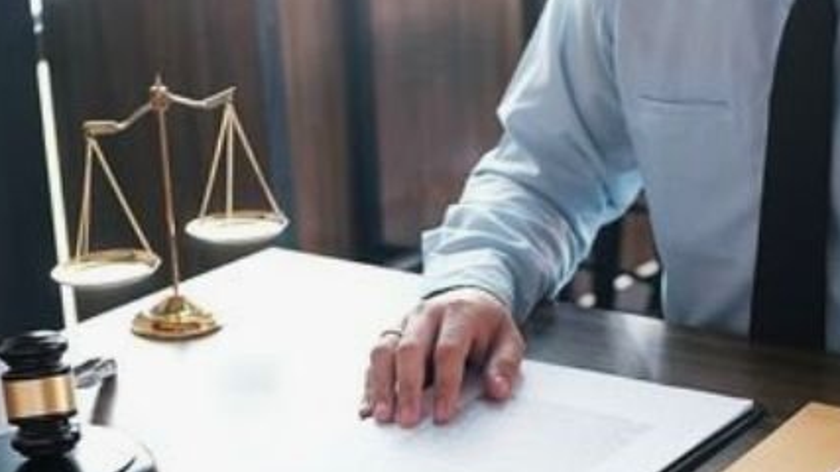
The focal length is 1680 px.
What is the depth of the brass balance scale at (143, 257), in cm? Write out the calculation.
Edge pixels: (159, 77), (159, 341)
Physical size ≈ 29.0 cm
Apparent size = 341 − 77 = 264 px
Depth = focal length × physical size ÷ apparent size = 1680 × 29.0 ÷ 264 = 184.5 cm
